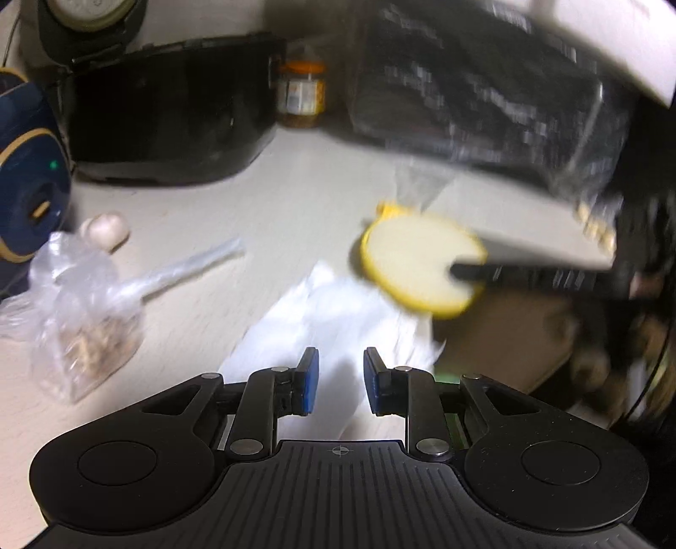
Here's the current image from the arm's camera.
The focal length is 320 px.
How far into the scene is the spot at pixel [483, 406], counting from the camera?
73 millimetres

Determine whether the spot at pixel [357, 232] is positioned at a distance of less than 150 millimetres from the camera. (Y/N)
N

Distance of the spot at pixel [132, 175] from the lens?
307 millimetres

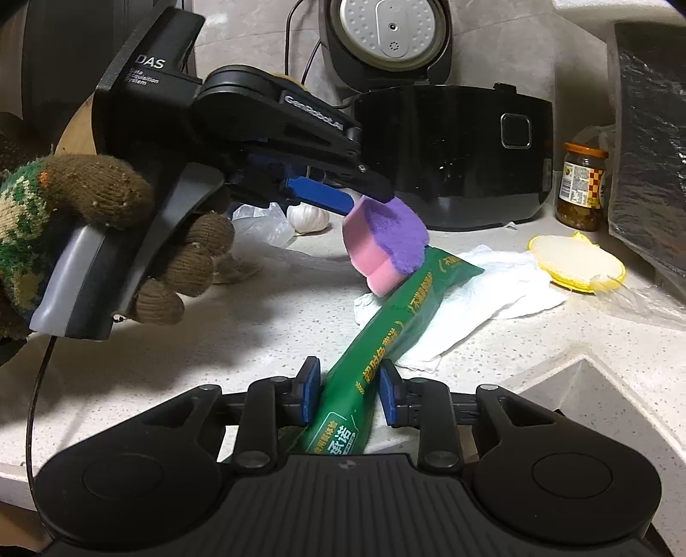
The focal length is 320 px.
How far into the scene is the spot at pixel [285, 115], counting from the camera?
129 millimetres

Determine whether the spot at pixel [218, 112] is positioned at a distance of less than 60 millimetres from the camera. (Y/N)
N

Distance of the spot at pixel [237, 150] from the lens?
154 millimetres

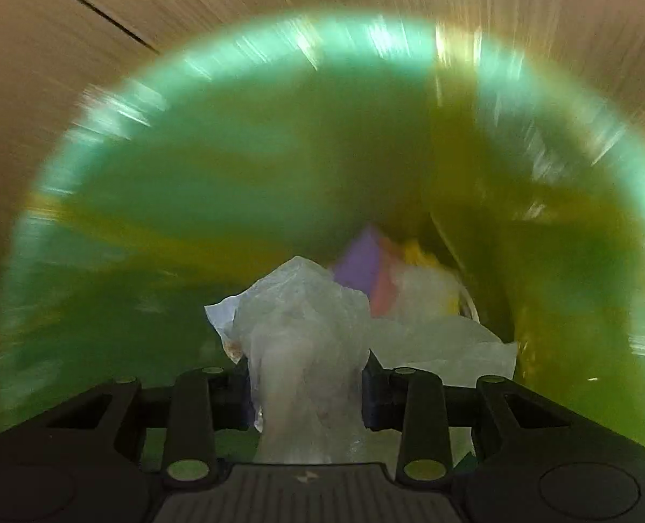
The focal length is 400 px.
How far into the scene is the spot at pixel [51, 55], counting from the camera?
130 millimetres

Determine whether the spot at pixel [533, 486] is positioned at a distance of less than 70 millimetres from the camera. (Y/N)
Y

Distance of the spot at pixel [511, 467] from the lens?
55 millimetres

